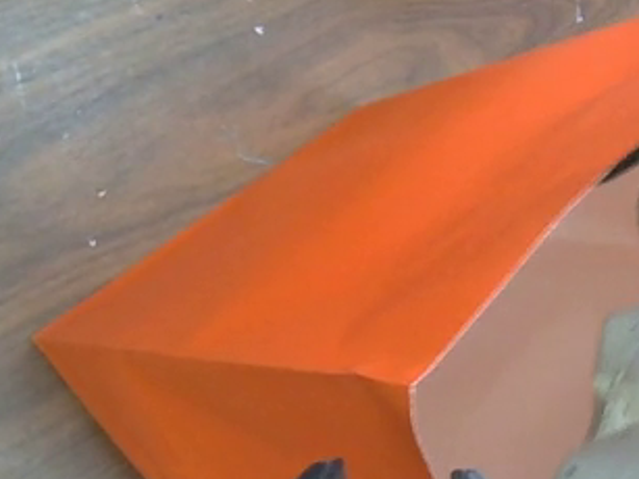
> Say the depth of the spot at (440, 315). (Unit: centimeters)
~16.9 centimeters
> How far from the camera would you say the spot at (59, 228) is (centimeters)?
~37.5 centimeters
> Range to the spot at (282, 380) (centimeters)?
~19.0 centimeters
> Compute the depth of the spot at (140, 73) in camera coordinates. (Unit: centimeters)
~39.9 centimeters
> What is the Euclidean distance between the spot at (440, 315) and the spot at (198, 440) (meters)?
~0.125 meters
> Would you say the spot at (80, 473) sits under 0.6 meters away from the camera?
yes
